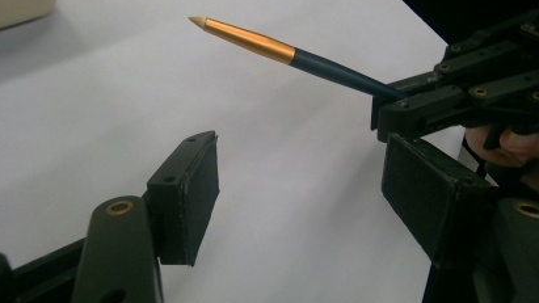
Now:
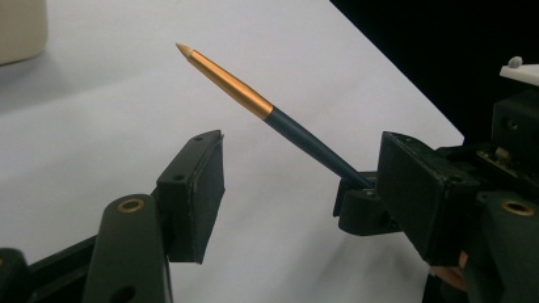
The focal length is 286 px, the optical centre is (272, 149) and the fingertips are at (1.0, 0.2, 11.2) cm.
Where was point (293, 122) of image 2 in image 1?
[318, 58]
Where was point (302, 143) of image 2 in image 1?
[330, 75]
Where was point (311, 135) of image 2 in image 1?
[341, 63]
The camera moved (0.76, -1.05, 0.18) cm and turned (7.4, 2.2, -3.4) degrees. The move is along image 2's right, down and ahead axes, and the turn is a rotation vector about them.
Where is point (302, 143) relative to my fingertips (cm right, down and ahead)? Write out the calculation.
In image 1: (330, 75)
Lens distortion: small
Corrected for the turn = (330, 75) rotated by (-7.4, -2.2, 3.4) degrees = (320, 117)
Disparity in y = 117 - 143 = -26 px
Pixels from centre = 117 - 149 = -32 px
Depth = (focal length * move down - pixels from centre * move ahead) / disparity = (286 * (-1.05) - (-32) * 0.18) / (-26) = (-300.3 - (-5.76)) / (-26) = -294.54 / (-26) = 11.3 cm
Right of the camera = (x - centre x) * depth / focal length = (302 - 272) * 11.3 / 286 = 1.2 cm
Down from the camera = (y - centre y) * depth / focal length = (143 - 149) * 11.3 / 286 = -0.2 cm
From the fingertips = (right, down, depth) - fingertips = (1.2, -0.2, 11.3) - (1.0, 0.2, 11.2) = (0.2, -0.4, 0.1) cm
Between the fingers? yes
